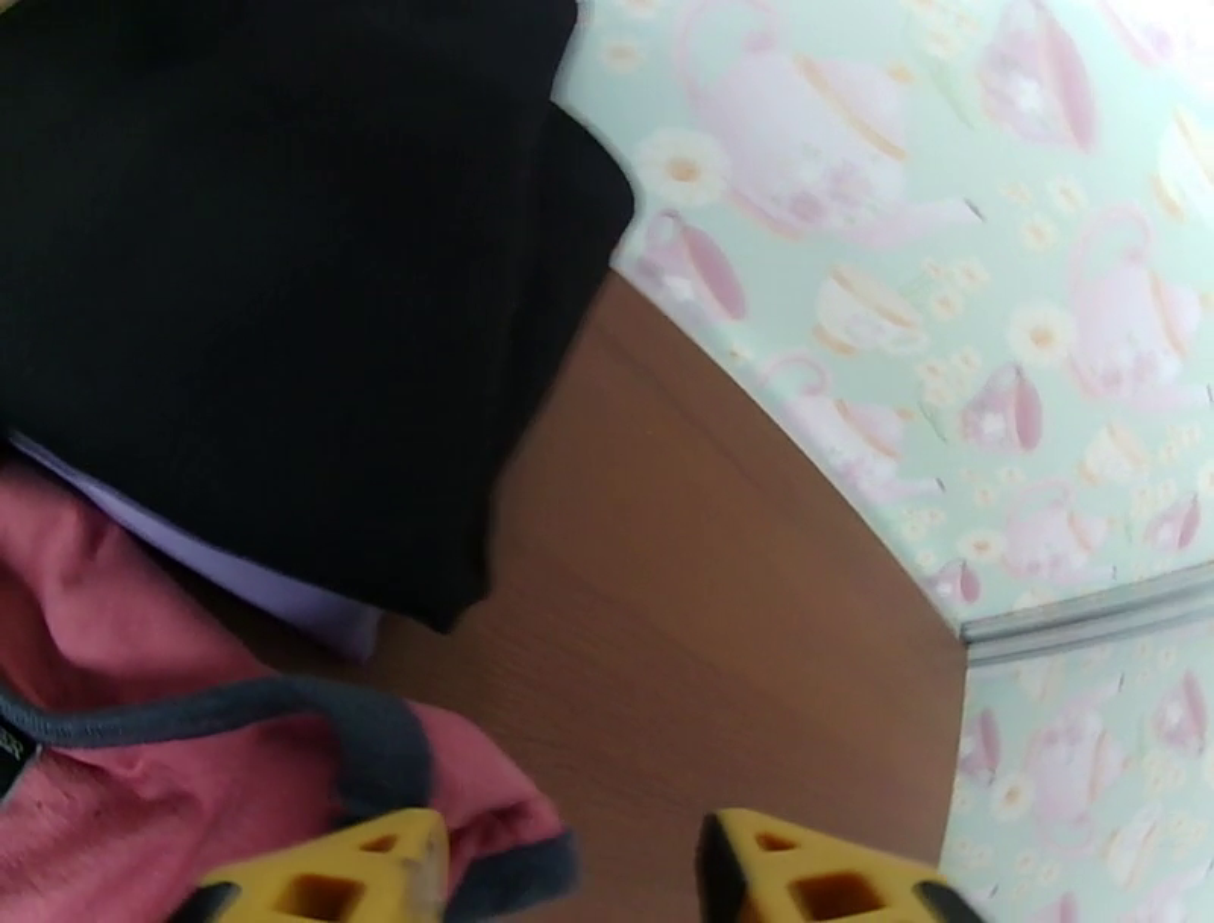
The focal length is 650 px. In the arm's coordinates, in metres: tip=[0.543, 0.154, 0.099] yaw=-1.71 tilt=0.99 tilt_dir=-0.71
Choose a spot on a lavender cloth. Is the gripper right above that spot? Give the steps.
Lavender cloth: at (343, 623)
Going straight down, the gripper lands at: (496, 800)
Gap right in the image ≈ -0.019 m
Gap up in the image ≈ 0.036 m
Image right, in the arm's axes = (cos(yaw), sin(yaw)) = (cos(-1.71), sin(-1.71)) = (-0.139, -0.990)
Image up, in the arm's axes = (-sin(yaw), cos(yaw)) = (0.990, -0.139)
Move = gap right × image right + gap up × image up = -0.019 × (-0.139, -0.990) + 0.036 × (0.990, -0.139) = (0.038, 0.014) m
Target = tip + move = (0.543, 0.154) + (0.038, 0.014) = (0.581, 0.168) m
Length of the move = √(0.038² + 0.014²) = 0.040 m
Lined up (within 0.02 m)? 0.040 ≥ 0.02, so no
